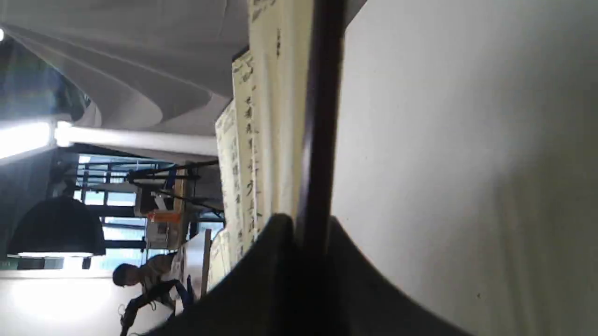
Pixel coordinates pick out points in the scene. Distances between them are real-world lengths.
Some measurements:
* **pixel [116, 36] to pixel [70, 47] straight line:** 0.3 m
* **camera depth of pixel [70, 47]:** 2.0 m
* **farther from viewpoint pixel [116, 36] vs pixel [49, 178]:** Pixel [49, 178]
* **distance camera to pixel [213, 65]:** 2.1 m
